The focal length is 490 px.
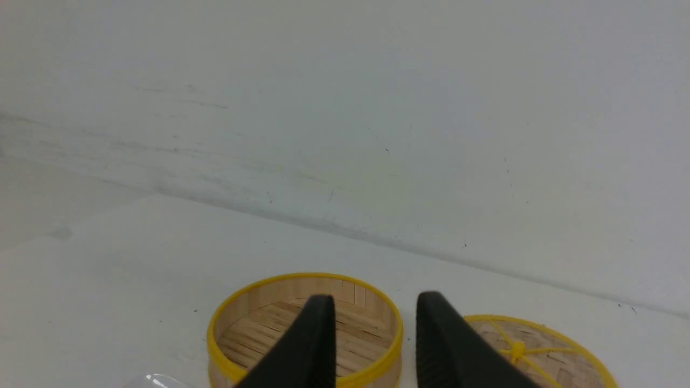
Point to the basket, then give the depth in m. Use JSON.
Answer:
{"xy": [253, 293], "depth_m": 0.632}

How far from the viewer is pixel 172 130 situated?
105.5cm

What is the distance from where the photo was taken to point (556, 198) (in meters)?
0.729

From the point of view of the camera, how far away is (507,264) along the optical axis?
2.633 ft

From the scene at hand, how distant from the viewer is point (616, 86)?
0.643 m

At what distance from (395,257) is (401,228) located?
0.054 m

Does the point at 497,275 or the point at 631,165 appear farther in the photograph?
the point at 497,275

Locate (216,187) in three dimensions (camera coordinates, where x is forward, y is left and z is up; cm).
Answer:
(105.2, 29.9, 3.3)

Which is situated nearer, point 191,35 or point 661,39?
point 661,39

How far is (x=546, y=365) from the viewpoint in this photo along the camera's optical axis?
550mm

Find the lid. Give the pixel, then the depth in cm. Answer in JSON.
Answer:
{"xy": [544, 345], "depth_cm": 58.7}

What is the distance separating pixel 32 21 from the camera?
1.130m

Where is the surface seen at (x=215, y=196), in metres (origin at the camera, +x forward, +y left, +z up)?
(1.064, 0.305, 0.012)

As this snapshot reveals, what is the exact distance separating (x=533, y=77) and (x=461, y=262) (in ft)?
1.060

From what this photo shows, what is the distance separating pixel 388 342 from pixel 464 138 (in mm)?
347

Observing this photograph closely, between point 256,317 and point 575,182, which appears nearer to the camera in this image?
point 256,317

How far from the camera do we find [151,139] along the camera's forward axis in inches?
43.08

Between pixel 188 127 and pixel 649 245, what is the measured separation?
0.863m

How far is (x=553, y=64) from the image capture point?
2.194ft
